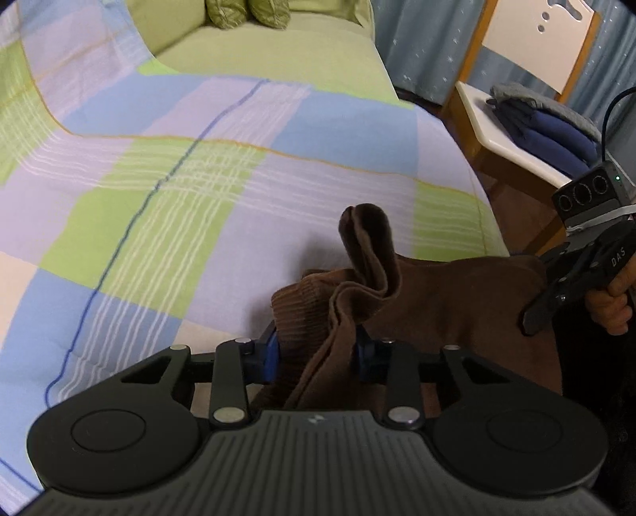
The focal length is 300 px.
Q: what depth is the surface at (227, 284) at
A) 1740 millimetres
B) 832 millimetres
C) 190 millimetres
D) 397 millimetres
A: C
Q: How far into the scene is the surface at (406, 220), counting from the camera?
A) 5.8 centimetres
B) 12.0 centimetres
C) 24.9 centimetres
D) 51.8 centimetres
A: C
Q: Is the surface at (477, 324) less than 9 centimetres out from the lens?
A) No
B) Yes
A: A
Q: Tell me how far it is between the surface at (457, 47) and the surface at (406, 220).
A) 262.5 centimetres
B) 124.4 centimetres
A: B
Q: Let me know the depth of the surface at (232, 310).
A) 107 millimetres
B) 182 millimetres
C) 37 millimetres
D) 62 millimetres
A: B
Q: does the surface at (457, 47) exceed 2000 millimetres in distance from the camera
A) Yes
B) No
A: B
